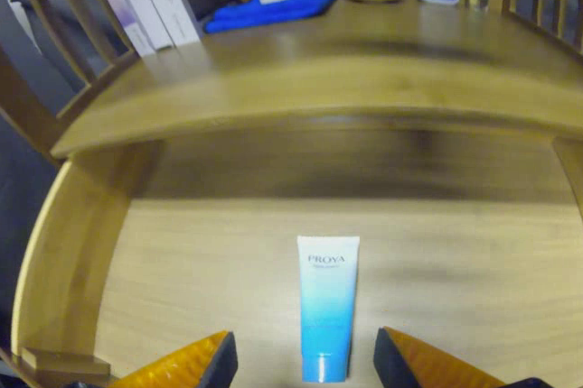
Is the white-to-blue tube near <327, 306> too wide to fit in the gripper, which opens to 20 millimetres? Answer yes or no. Answer: Yes.
In this photo, with respect to the blue cloth near <270, 10>, does the wooden drawer near <68, 254> appear left or right? Answer: Left.
In the photo, compared with the white-to-blue tube near <327, 306>, is the blue cloth near <270, 10> down or up? Answer: Up.
When the wooden drawer near <68, 254> is moved to the blue cloth near <270, 10>, is the motion up or down in the image? Answer: Up.
